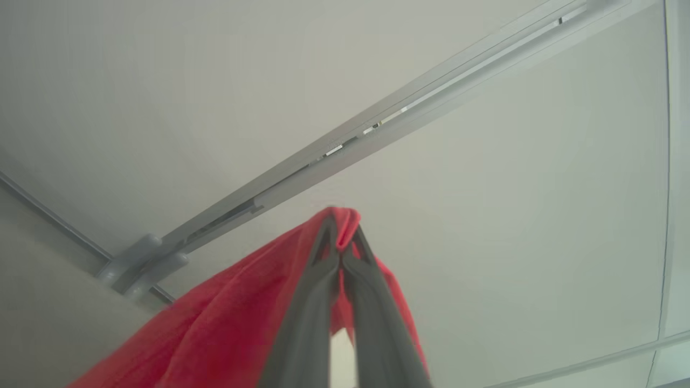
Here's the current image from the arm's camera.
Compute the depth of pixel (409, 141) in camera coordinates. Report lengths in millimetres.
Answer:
457
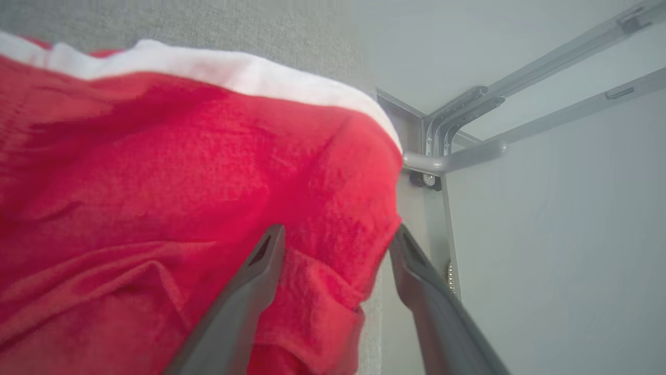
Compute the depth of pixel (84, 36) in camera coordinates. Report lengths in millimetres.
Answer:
116
